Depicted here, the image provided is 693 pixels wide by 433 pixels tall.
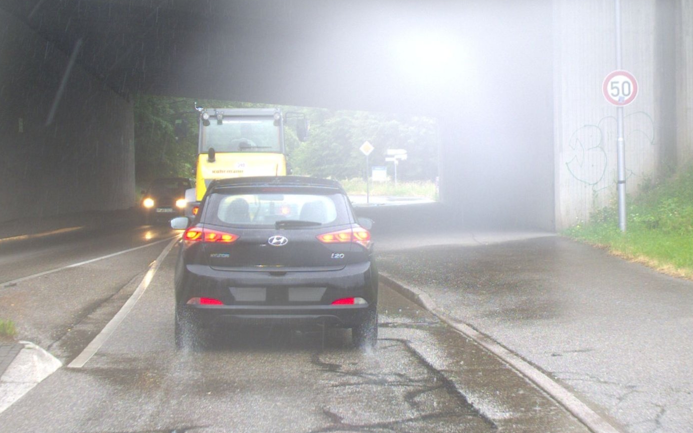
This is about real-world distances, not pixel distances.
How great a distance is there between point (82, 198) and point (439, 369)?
155 feet

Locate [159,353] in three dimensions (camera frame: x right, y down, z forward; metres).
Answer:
(-1.54, 1.12, 14.14)

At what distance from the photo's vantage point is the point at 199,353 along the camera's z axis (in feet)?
45.3

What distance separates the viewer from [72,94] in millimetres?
57362

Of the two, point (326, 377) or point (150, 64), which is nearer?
point (326, 377)

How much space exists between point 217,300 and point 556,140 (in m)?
23.9

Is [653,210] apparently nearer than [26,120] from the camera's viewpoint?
Yes

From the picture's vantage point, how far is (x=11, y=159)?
47.8 metres

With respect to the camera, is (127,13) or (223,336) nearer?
(223,336)

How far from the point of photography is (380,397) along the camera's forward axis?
1376cm

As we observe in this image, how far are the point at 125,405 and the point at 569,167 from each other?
24.1 m

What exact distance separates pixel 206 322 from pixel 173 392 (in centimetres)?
184

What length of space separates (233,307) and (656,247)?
12286mm

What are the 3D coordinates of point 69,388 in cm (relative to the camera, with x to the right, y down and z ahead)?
(-195, 120, 1213)

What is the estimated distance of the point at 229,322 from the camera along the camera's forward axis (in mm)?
13741

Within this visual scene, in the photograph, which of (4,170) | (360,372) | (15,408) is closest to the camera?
(15,408)

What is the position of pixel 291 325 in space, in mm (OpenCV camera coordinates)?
(-442, 864, 13775)

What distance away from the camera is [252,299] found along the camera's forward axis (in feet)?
45.1

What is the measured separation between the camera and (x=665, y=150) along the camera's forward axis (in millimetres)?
35485

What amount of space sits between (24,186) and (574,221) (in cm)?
2036

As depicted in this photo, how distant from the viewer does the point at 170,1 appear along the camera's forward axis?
164 feet

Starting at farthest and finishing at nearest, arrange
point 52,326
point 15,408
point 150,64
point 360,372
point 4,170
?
point 150,64, point 4,170, point 52,326, point 360,372, point 15,408

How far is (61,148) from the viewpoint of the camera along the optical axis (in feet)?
180
